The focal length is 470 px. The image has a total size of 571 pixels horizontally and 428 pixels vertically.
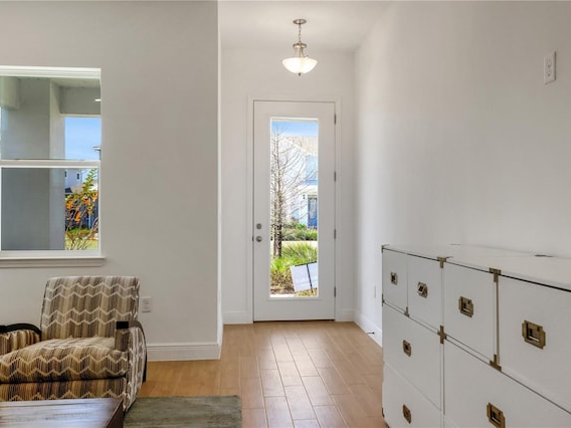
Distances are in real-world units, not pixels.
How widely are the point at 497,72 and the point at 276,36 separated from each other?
276cm

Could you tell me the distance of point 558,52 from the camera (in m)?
1.87

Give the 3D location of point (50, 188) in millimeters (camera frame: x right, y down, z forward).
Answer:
(-1882, -206, 3787)

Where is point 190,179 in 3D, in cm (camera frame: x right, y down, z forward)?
(-76, -28, 375)

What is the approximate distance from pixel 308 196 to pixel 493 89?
2877 millimetres

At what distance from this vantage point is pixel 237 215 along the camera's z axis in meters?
4.97

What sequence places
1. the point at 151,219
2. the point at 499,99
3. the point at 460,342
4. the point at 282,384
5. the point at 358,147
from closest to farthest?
the point at 460,342
the point at 499,99
the point at 282,384
the point at 151,219
the point at 358,147

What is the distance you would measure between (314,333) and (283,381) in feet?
4.56

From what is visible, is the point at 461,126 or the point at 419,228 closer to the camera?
the point at 461,126

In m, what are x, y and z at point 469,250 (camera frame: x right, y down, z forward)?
(0.87, 0.17, 2.20)

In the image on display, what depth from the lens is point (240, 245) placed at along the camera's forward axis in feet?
16.3

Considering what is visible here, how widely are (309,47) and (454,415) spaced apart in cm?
402

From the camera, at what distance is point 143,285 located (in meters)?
3.73

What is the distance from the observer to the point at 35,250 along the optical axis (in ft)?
12.3

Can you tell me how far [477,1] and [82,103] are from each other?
3005 mm

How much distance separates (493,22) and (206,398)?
8.75 feet

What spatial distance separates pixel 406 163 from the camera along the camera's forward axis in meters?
3.50

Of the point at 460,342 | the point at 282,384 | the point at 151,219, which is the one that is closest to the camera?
the point at 460,342

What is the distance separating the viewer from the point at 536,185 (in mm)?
2013

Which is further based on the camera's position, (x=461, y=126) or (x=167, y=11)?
(x=167, y=11)

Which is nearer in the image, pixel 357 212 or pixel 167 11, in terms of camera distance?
pixel 167 11

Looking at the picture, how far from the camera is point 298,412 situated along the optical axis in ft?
8.77

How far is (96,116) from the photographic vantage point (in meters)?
3.84
